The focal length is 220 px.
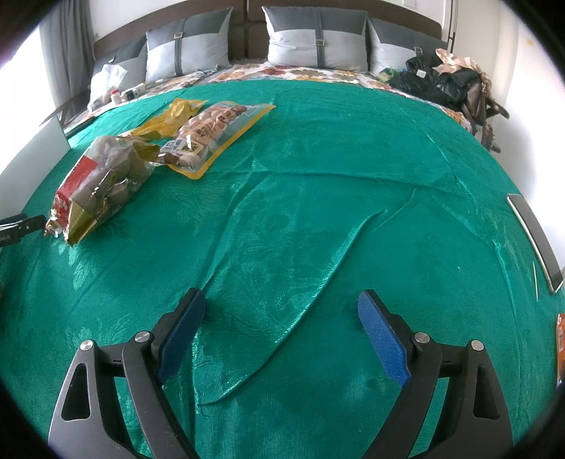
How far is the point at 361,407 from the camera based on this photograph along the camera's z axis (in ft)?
0.263

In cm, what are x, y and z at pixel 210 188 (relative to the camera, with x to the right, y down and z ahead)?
(-5.9, -3.9, 17.8)

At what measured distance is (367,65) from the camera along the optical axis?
0.870 m

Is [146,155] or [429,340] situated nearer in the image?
[429,340]

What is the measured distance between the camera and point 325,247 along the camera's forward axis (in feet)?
0.461

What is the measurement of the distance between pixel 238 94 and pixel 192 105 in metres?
0.105

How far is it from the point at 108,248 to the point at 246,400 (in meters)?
0.155

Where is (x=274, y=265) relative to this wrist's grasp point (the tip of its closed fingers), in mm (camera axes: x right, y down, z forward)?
(-4, -17, 4)

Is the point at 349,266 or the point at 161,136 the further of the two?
the point at 161,136

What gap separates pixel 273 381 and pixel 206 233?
106 mm

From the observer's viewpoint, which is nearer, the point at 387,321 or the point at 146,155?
the point at 387,321

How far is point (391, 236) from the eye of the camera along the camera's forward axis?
0.478ft

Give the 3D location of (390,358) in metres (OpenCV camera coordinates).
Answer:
(0.044, 0.049, 0.067)

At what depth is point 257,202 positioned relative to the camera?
6.56 inches

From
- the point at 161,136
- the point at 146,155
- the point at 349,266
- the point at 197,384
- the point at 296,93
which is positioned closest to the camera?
the point at 197,384

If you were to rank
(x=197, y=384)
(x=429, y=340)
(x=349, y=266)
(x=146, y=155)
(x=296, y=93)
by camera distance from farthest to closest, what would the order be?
(x=296, y=93) > (x=146, y=155) > (x=349, y=266) > (x=197, y=384) > (x=429, y=340)

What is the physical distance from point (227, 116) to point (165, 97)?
0.347 metres

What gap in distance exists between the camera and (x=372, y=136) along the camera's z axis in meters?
0.240

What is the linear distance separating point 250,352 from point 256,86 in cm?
47.0

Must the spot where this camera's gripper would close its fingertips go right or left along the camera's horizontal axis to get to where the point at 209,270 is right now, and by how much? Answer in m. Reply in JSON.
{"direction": "left", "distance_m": 0.045}

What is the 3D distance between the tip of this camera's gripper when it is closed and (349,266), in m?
0.046

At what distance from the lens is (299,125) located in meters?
0.249

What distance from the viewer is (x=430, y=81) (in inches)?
26.73

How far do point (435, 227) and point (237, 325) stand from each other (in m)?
0.170

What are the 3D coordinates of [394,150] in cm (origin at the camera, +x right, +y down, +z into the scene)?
(13.8, -9.9, 22.0)

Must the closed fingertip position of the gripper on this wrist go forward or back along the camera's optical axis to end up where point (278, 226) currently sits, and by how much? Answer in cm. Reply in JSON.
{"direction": "forward", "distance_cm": 2.2}

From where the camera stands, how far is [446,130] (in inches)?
11.70
